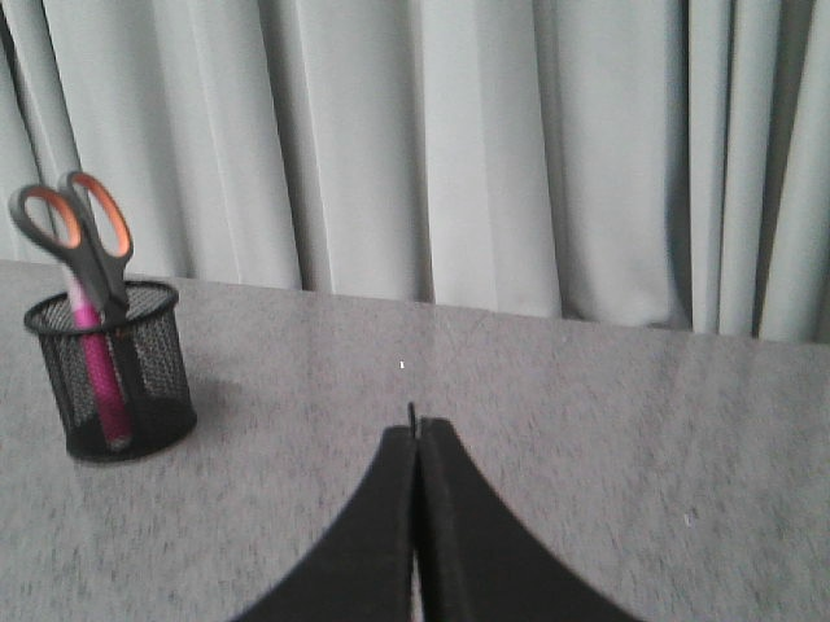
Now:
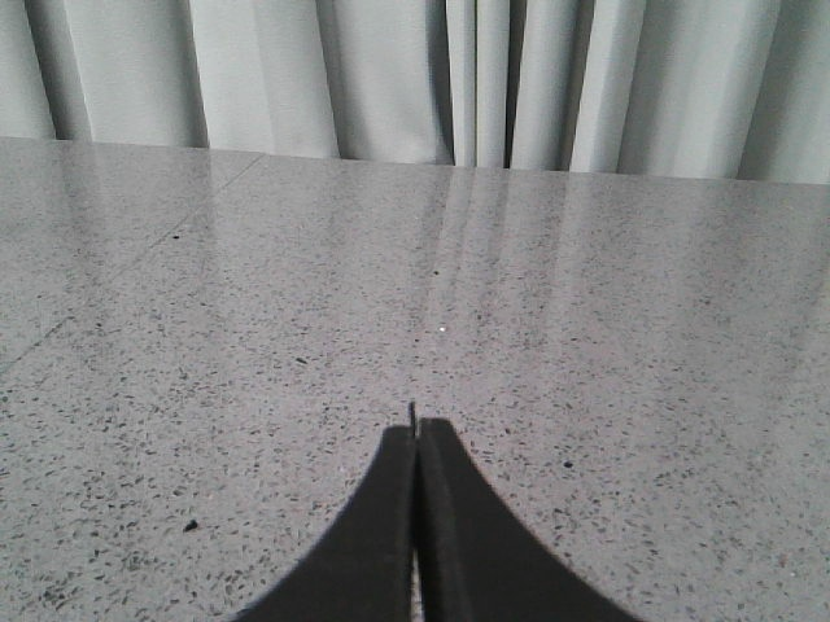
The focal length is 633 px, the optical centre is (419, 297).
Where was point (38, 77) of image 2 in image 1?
[292, 237]
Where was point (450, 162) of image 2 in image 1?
[688, 328]
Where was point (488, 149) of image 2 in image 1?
[733, 315]
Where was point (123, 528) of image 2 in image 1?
out of view
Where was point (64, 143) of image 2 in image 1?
[309, 295]
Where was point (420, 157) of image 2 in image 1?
[653, 321]
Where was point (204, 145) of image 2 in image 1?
[430, 301]
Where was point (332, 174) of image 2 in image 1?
[558, 343]
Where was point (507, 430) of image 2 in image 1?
out of view
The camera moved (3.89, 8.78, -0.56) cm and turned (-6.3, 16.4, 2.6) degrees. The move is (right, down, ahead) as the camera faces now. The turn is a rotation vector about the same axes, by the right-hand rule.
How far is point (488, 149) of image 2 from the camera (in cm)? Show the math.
In image 1: (733, 315)
Lens distortion: small
Without the rotation = (733, 315) rotated by (6.3, -16.4, -2.6) degrees = (530, 237)
Disparity in y = 237 - 149 = 88 px
Pixels from centre = 237 - 297 = -60 px
Depth = (focal length * move down - pixels from centre * move ahead) / disparity = (633 * 8.78 - (-60) * (-0.56)) / 88 = (5557.74 - 33.6) / 88 = 5524.14 / 88 = 62.8 cm
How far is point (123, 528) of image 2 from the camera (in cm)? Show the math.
In image 1: out of view, so can't triangulate
Depth by eye: about 20.3 cm
